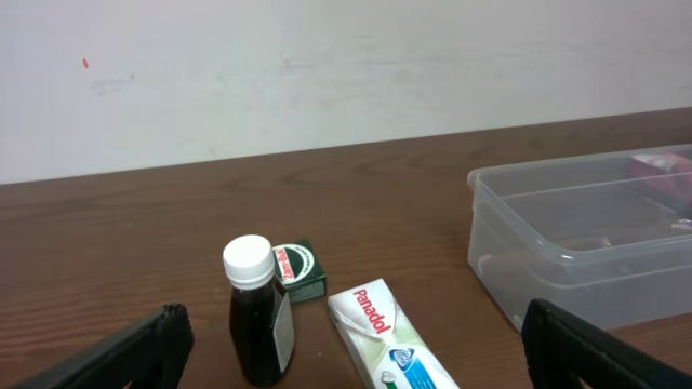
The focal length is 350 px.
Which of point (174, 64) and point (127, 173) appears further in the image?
point (127, 173)

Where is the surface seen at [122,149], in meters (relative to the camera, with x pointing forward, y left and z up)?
(0.552, 0.359, 0.073)

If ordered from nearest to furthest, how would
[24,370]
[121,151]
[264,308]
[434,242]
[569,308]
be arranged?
[264,308] → [569,308] → [24,370] → [434,242] → [121,151]

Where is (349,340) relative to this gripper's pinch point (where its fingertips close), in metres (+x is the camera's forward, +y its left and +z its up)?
(0.164, -0.001, -0.074)

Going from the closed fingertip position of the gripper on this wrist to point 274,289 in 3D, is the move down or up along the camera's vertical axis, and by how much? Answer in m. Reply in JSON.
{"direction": "down", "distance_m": 0.027}

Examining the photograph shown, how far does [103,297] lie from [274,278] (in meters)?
0.216

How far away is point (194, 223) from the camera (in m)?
0.434

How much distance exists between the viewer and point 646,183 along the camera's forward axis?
0.341m

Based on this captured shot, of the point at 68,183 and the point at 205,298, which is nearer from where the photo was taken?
the point at 205,298

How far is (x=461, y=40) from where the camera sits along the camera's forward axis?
587 millimetres

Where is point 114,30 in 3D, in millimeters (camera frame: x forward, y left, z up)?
(476, 322, 226)

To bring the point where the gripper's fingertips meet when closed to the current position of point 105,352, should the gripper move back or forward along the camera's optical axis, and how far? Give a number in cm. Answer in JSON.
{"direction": "back", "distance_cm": 3.0}

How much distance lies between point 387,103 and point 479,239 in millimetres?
358

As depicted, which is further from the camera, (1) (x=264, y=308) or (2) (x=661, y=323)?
(2) (x=661, y=323)

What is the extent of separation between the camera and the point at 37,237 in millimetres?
416

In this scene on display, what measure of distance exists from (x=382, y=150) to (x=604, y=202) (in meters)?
0.345

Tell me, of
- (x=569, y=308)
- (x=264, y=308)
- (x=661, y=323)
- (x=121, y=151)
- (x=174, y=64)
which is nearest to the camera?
(x=264, y=308)

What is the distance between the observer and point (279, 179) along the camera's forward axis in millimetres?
529

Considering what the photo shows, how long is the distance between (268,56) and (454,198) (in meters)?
0.346

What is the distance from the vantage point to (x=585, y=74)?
2.209ft

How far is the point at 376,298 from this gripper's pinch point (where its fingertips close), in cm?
19.5

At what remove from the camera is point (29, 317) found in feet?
1.019

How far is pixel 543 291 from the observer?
248mm

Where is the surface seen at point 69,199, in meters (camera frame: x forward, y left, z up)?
(0.492, 0.395, -0.005)

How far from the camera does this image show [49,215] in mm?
456

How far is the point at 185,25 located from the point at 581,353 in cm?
57.2

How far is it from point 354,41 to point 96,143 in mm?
430
